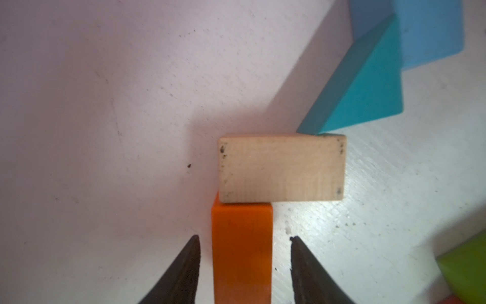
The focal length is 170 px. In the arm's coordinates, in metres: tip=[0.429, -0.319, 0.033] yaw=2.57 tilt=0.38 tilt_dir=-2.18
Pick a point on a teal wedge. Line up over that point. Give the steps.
Teal wedge: at (367, 92)
Where the gripper would land: (244, 245)
Error right in the image: about 0.053 m
Error up in the image: about 0.075 m
Image right, in the arm's axes = (cos(yaw), sin(yaw)) = (cos(2.57), sin(2.57)) = (-0.841, 0.541)
Image up, in the arm's axes = (-sin(yaw), cos(yaw)) = (-0.541, -0.841)
Move = error right * image right + error up * image up = 0.053 * (-0.841, 0.541) + 0.075 * (-0.541, -0.841) = (-0.085, -0.034) m
New position = tip + move = (0.429, -0.319) + (-0.085, -0.034) = (0.344, -0.353) m
Distance to move = sqrt((-0.085)^2 + (-0.034)^2) = 0.092 m
Lined up before moving (within 0.02 m)? 0.092 >= 0.02, so no
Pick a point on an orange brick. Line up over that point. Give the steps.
Orange brick: at (241, 262)
Where the gripper would land: (244, 245)
Error right in the image: about -0.002 m
Error up in the image: about -0.001 m
Image right, in the arm's axes = (cos(yaw), sin(yaw)) = (cos(2.57), sin(2.57)) = (-0.841, 0.541)
Image up, in the arm's axes = (-sin(yaw), cos(yaw)) = (-0.541, -0.841)
Move = error right * image right + error up * image up = -0.002 * (-0.841, 0.541) + (-0.001) * (-0.541, -0.841) = (0.002, 0.000) m
New position = tip + move = (0.429, -0.319) + (0.002, 0.000) = (0.431, -0.319) m
Distance to move = sqrt(0.002^2 + 0.000^2) = 0.002 m
Lined up before moving (within 0.02 m)? 0.002 < 0.02, so yes
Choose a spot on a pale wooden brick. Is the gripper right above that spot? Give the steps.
Pale wooden brick: at (281, 168)
Where the gripper would land: (244, 245)
Error right in the image: about 0.017 m
Error up in the image: about 0.044 m
Image right, in the arm's axes = (cos(yaw), sin(yaw)) = (cos(2.57), sin(2.57)) = (-0.841, 0.541)
Image up, in the arm's axes = (-sin(yaw), cos(yaw)) = (-0.541, -0.841)
Move = error right * image right + error up * image up = 0.017 * (-0.841, 0.541) + 0.044 * (-0.541, -0.841) = (-0.038, -0.028) m
New position = tip + move = (0.429, -0.319) + (-0.038, -0.028) = (0.391, -0.347) m
Distance to move = sqrt((-0.038)^2 + (-0.028)^2) = 0.047 m
Lined up (within 0.02 m)? 0.047 >= 0.02, so no
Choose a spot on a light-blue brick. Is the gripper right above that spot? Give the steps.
Light-blue brick: at (431, 33)
Where the gripper would land: (244, 245)
Error right in the image: about 0.077 m
Error up in the image: about 0.097 m
Image right, in the arm's axes = (cos(yaw), sin(yaw)) = (cos(2.57), sin(2.57)) = (-0.841, 0.541)
Image up, in the arm's axes = (-sin(yaw), cos(yaw)) = (-0.541, -0.841)
Move = error right * image right + error up * image up = 0.077 * (-0.841, 0.541) + 0.097 * (-0.541, -0.841) = (-0.117, -0.040) m
New position = tip + move = (0.429, -0.319) + (-0.117, -0.040) = (0.312, -0.359) m
Distance to move = sqrt((-0.117)^2 + (-0.040)^2) = 0.124 m
Lined up (within 0.02 m)? 0.124 >= 0.02, so no
